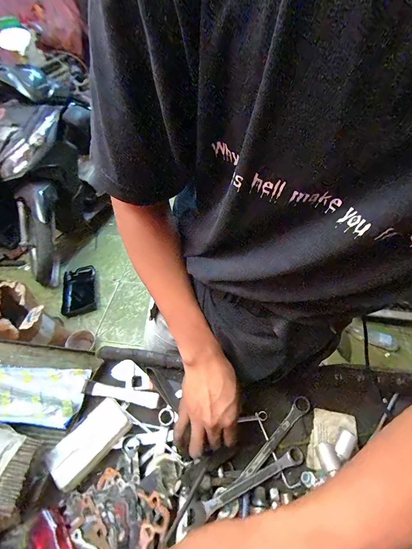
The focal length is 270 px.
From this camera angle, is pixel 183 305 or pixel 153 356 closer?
pixel 183 305

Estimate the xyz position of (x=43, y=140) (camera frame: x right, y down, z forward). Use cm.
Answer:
(-80.0, -65.8, 131.0)

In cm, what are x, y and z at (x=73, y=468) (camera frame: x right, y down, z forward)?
(-19.7, 28.9, 39.6)

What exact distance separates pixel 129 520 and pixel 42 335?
0.954 meters

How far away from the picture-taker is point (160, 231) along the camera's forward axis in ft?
1.151

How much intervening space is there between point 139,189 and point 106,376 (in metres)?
0.374

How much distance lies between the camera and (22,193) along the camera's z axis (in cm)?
137.4

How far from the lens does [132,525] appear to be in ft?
1.158

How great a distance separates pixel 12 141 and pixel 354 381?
1.613m

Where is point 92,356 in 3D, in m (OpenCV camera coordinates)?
(-0.231, 0.166, 0.541)

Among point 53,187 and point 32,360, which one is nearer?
point 32,360

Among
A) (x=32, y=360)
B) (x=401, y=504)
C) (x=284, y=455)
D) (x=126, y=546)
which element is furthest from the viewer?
(x=32, y=360)

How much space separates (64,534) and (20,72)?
5.656 feet

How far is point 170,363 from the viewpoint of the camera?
0.501m

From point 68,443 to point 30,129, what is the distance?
141.4 centimetres

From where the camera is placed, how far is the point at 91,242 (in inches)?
70.17

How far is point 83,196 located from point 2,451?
4.863ft

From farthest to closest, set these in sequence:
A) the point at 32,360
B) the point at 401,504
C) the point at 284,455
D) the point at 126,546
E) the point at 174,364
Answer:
the point at 32,360 > the point at 174,364 > the point at 284,455 > the point at 126,546 > the point at 401,504

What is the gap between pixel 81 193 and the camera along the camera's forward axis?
1582 mm

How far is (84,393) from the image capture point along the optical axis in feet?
1.596

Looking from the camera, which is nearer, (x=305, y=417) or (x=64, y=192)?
(x=305, y=417)

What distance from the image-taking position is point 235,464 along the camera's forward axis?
41.3 cm

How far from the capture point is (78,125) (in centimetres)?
157.8
